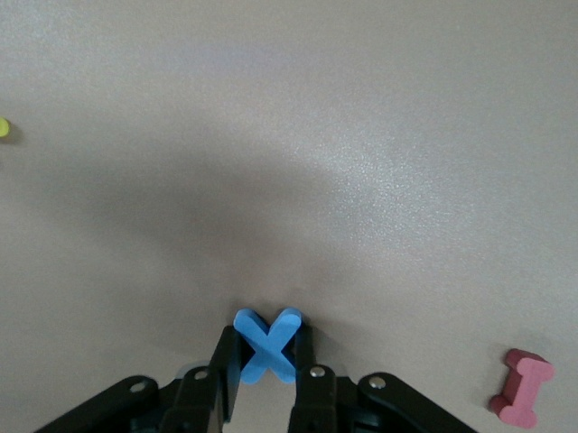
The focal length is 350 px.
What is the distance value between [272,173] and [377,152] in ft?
0.15

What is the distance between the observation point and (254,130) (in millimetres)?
145

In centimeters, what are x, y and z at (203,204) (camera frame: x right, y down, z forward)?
(-3.7, -0.6, 14.8)

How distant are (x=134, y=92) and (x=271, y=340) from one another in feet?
0.39

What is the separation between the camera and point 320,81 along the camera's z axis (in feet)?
0.47

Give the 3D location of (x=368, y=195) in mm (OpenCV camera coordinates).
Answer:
(33, -10, 149)

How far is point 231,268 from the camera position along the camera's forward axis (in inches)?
5.95

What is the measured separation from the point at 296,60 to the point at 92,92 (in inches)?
3.34

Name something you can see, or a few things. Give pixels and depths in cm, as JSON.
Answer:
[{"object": "dark red character", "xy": [522, 399], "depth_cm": 15.2}]

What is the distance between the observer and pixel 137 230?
148 millimetres

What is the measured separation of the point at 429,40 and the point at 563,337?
0.14 metres

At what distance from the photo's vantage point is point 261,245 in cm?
15.0

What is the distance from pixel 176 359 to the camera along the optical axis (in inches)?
6.09

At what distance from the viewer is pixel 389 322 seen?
155 millimetres

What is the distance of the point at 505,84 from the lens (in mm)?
145
